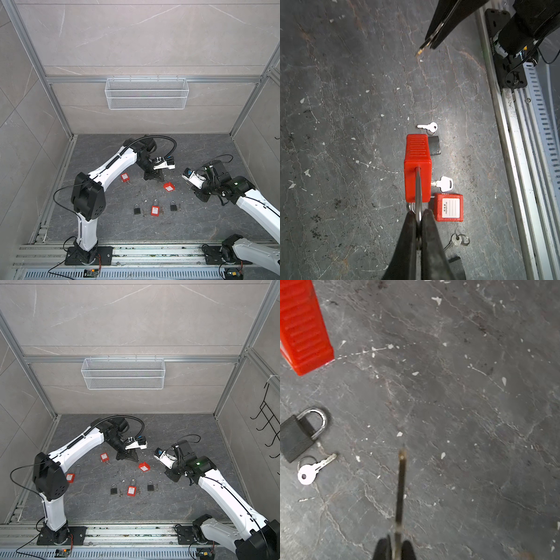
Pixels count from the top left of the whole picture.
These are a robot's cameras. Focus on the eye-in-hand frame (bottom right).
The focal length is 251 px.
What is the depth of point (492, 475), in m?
0.271
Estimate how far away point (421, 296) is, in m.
0.272
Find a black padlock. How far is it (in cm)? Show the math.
Position in the image: (292, 439)
Opposite edges: (290, 416), (314, 444)
Size in the image = √((314 - 290)² + (444 - 416)²) = 37 px
True size ≈ 3.2 cm
Distance = focal length · true size / size in the image = 251 · 3.2 / 37 = 21.7 cm
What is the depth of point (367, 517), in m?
0.246
